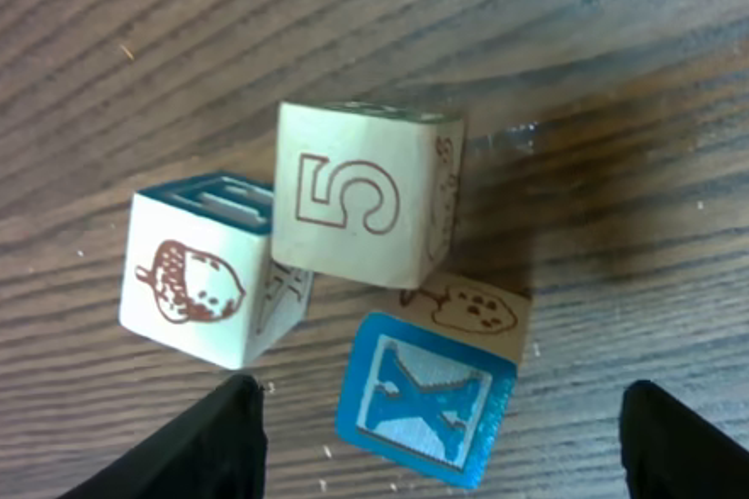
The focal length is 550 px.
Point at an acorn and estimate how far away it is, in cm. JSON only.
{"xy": [197, 279], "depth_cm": 11.0}
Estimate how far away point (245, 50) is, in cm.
13.0
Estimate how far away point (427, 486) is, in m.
0.144
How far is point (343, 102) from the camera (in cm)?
12.4
